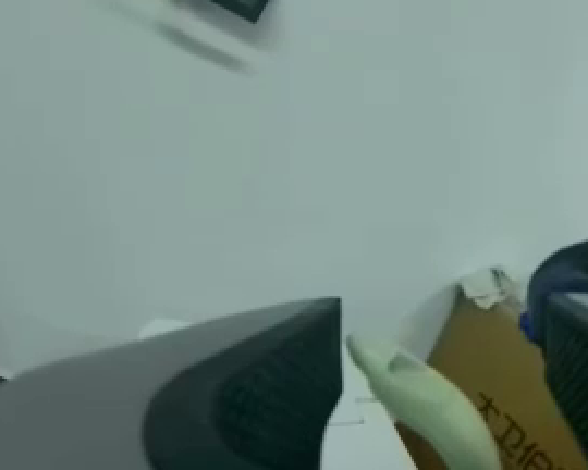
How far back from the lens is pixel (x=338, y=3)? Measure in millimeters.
513 millimeters
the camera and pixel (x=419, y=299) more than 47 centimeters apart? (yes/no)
yes
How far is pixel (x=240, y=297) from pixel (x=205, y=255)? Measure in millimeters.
119 millimeters
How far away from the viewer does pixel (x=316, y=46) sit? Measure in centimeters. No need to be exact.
55 centimeters
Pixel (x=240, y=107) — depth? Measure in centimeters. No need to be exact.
59 centimeters
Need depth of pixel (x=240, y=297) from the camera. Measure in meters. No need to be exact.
0.76 meters
